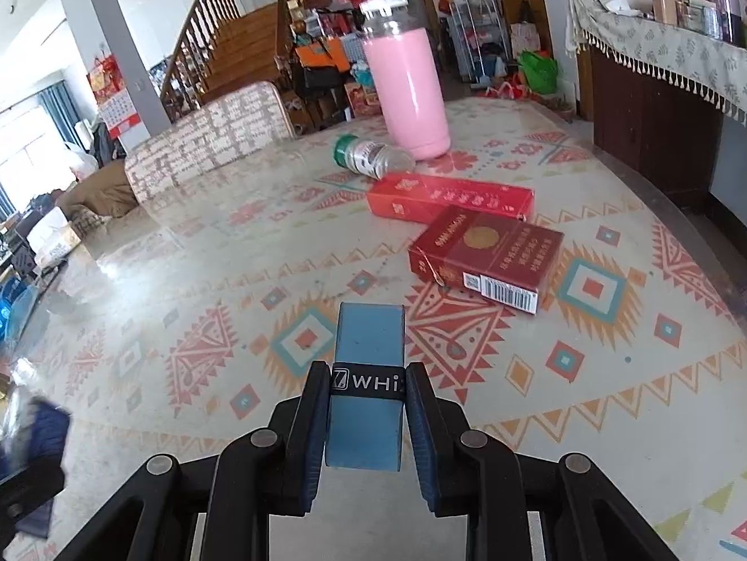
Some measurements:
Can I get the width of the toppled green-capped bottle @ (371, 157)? 3.7 cm
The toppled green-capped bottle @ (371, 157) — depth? 32.8 cm
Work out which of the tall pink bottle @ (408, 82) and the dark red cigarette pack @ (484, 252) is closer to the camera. the dark red cigarette pack
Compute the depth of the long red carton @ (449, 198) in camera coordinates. 25.0 cm
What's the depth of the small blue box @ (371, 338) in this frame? 12.4 cm
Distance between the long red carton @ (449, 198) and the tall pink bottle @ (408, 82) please 14.9 cm
